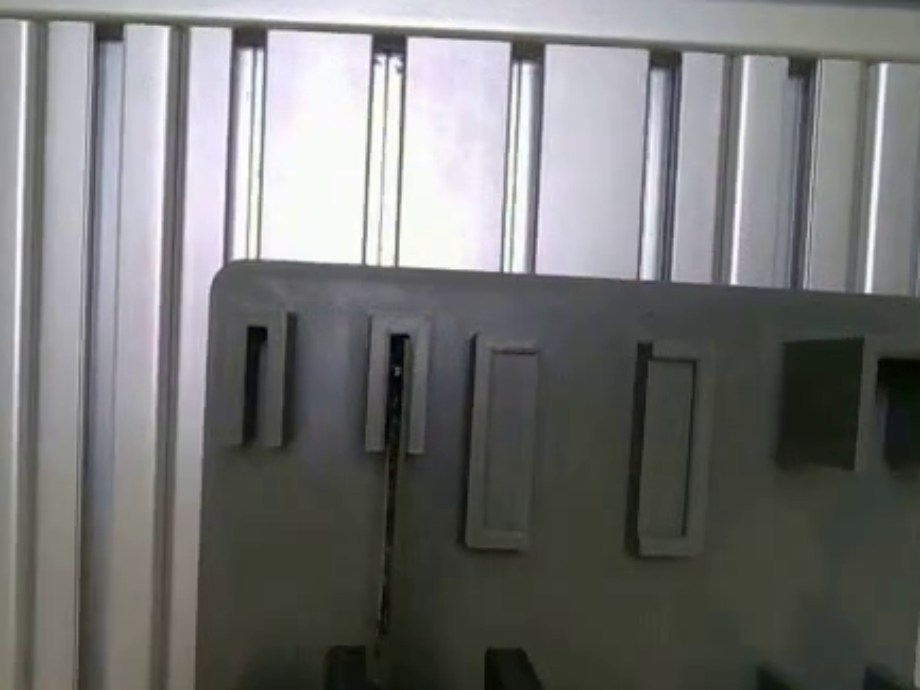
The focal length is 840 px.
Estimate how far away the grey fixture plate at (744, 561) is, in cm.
24.3
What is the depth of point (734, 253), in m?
0.241
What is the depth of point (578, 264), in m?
0.240
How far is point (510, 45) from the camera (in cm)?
23.9
